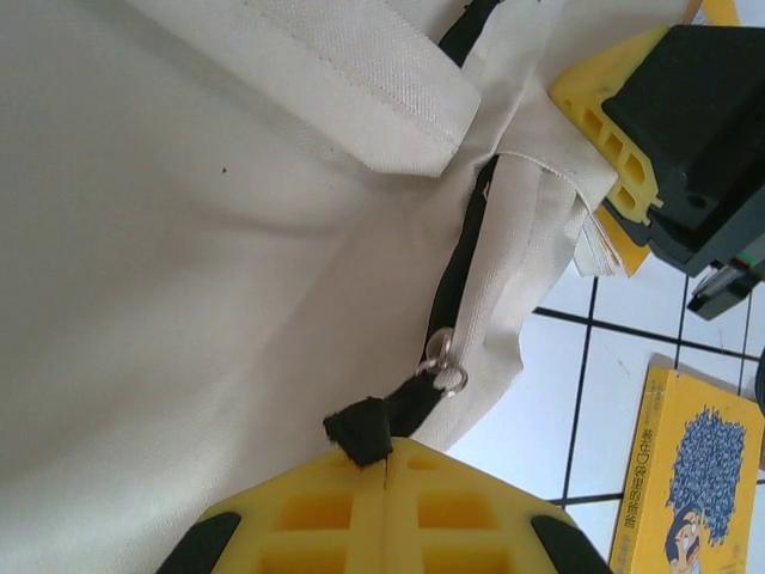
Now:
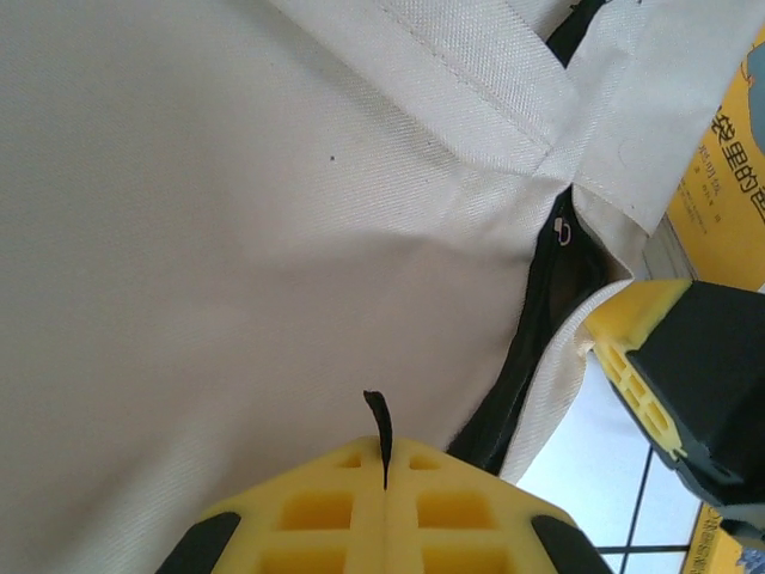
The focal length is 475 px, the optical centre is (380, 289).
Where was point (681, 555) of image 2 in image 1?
[616, 503]
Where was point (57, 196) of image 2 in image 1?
out of view
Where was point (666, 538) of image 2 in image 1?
[599, 487]
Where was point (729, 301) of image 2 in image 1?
moved
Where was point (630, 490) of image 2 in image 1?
[562, 443]
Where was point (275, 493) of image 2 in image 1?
on the gripper
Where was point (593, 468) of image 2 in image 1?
[523, 423]
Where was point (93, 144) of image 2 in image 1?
out of view
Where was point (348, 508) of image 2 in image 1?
on the gripper
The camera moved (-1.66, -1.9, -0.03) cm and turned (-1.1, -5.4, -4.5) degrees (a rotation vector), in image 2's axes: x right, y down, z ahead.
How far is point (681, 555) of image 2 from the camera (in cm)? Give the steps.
In image 1: (616, 503)
Lens distortion: small
Without the rotation = (616, 503) rotated by (1.1, 5.4, 4.5) degrees = (654, 523)
Shift in y = 523 − 555 = -32 px
Pixels from centre = 523 − 289 = 234 px
Depth = (focal length × move down − pixels from centre × move ahead) / shift = (475 × (-1.9) − 234 × (-0.03)) / (-32) = (-902.5 − (-7.02)) / (-32) = -895.48 / (-32) = 28.0 cm
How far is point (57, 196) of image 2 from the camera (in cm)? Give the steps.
In image 1: out of view, so can't triangulate
Depth ≈ 12.7 cm
